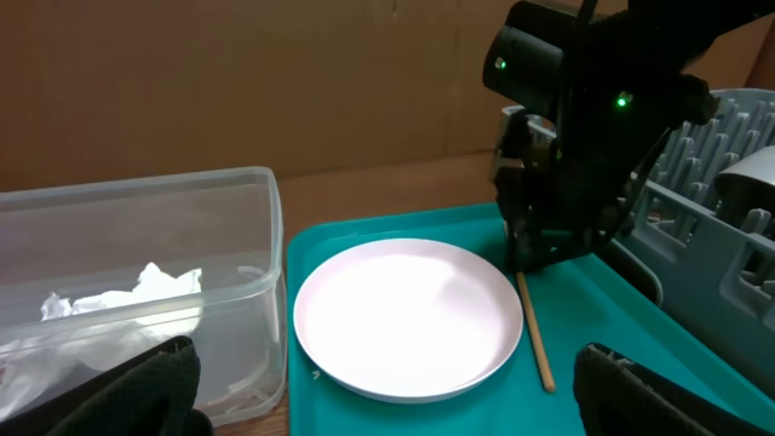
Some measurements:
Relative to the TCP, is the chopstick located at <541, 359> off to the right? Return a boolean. true
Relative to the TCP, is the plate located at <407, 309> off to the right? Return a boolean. true
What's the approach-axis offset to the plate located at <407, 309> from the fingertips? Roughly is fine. 0.20 metres
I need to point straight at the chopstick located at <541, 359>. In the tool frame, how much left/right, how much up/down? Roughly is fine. 0.12 metres to the right; 0.15 metres down
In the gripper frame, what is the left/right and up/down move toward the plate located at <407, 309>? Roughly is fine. 0.02 metres to the right; 0.15 metres down
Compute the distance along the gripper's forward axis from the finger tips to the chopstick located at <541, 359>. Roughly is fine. 0.15 metres
